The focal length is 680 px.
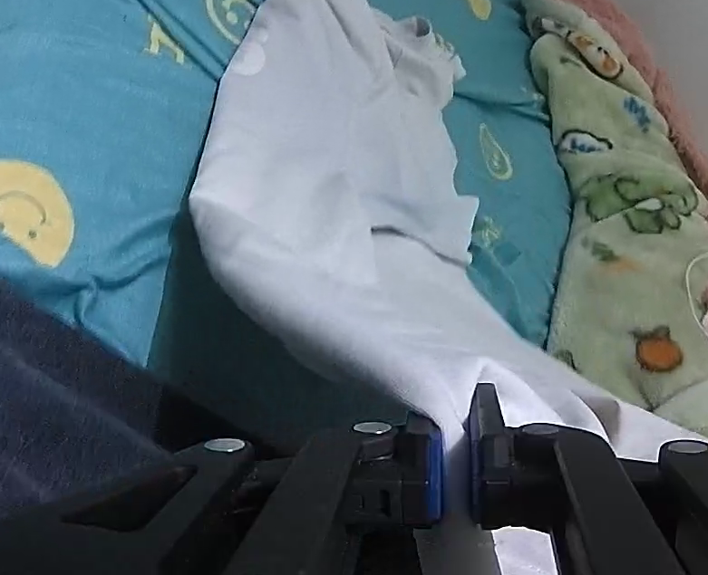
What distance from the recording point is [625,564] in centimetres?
6.4

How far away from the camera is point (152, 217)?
0.406 metres

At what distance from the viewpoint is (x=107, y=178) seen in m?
0.400

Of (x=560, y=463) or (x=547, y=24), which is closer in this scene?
(x=560, y=463)

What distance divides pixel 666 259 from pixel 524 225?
0.186 m

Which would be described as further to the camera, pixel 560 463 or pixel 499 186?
pixel 499 186

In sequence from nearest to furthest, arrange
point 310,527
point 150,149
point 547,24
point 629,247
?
point 310,527
point 150,149
point 629,247
point 547,24

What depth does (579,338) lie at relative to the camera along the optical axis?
2.271 feet

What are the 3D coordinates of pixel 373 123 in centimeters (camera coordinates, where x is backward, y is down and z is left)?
(-57.0, -14.0, -1.5)

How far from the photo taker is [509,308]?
68.4 centimetres

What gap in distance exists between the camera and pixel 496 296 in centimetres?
67.3

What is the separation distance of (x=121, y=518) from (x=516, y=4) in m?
1.210

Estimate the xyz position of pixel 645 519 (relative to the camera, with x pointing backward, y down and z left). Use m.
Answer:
(-0.074, 0.029, -0.034)

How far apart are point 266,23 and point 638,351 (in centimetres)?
49.5

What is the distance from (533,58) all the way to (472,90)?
257 mm

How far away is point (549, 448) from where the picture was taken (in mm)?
103

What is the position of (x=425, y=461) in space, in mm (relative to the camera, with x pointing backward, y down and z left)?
(-111, 29, -11)

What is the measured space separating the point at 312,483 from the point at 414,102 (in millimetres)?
583

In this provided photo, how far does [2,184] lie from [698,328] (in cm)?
71.3

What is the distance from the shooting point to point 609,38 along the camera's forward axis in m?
1.002

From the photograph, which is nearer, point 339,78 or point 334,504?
point 334,504

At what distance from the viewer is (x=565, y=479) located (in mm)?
88

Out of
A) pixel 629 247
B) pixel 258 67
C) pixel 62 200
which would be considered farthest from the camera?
pixel 629 247
